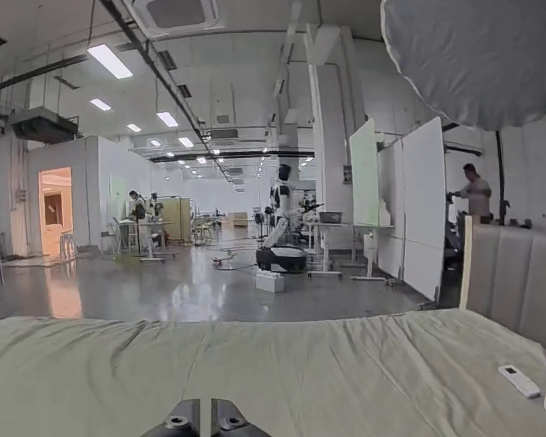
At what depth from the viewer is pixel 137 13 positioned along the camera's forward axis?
8.998ft

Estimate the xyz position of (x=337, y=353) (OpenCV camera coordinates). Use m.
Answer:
(0.190, 0.359, 0.761)

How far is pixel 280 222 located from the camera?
4.239 metres

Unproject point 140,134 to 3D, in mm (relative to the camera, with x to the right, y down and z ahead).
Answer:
(-3379, -2352, 7336)

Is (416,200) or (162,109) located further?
(162,109)

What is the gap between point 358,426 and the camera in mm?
451

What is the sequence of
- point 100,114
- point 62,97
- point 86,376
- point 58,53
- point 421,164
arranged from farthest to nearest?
point 100,114 → point 62,97 → point 58,53 → point 421,164 → point 86,376

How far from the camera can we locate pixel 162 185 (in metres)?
7.234

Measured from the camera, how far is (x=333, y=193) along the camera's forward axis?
19.612ft

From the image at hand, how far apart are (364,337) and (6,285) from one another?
4.940 metres

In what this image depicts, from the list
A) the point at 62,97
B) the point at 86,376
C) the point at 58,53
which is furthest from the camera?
the point at 62,97

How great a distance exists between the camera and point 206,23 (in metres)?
3.227

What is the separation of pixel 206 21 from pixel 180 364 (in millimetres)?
3828

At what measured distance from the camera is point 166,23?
3.059m

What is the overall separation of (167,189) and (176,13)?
4914 millimetres

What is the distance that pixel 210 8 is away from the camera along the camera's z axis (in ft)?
9.606

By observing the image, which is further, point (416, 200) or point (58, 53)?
point (58, 53)

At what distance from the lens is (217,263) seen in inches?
188.66

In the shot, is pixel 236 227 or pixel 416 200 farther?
pixel 236 227

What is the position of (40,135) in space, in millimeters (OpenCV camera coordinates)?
(-5206, -2220, 5449)

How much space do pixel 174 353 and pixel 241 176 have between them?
669.5 centimetres

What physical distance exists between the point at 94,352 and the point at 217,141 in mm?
7475

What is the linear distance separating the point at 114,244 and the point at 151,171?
2.176 meters
